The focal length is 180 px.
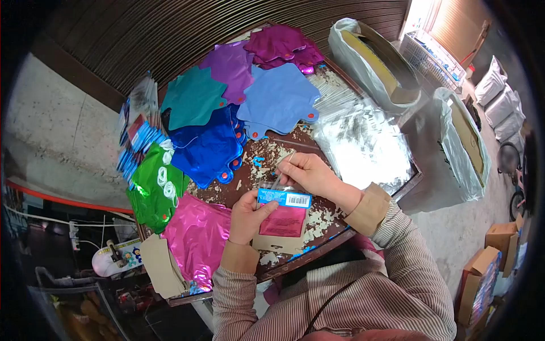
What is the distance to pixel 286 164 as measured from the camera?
331 millimetres

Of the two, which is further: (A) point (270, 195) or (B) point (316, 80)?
(B) point (316, 80)

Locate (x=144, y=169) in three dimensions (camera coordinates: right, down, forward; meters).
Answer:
(-0.422, -0.003, 0.488)

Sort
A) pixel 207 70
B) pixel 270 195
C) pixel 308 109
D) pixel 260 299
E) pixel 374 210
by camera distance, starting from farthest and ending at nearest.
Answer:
pixel 207 70, pixel 260 299, pixel 308 109, pixel 270 195, pixel 374 210

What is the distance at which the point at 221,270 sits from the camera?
325mm

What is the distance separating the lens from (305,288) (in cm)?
30.6

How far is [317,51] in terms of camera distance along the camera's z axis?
0.478m

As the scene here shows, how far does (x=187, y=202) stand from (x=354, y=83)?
1.939 feet

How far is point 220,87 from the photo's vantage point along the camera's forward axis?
51.8cm

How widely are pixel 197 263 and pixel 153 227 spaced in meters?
0.211

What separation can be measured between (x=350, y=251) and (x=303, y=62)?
592 millimetres

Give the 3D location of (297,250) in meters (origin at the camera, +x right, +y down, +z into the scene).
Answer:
(0.066, 0.185, 0.373)

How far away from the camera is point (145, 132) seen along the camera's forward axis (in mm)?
490

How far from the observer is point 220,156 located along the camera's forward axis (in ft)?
1.494

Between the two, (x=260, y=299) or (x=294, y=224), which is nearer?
(x=294, y=224)

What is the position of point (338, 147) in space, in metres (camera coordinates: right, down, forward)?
(0.168, -0.053, 0.399)

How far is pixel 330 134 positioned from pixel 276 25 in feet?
1.855

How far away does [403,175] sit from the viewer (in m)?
0.342

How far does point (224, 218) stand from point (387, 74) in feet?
2.629

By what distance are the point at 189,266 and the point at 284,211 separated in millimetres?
311

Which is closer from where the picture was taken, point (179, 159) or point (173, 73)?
point (179, 159)

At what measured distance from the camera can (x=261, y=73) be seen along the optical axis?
0.497 meters

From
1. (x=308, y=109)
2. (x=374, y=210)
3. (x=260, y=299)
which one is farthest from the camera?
(x=260, y=299)
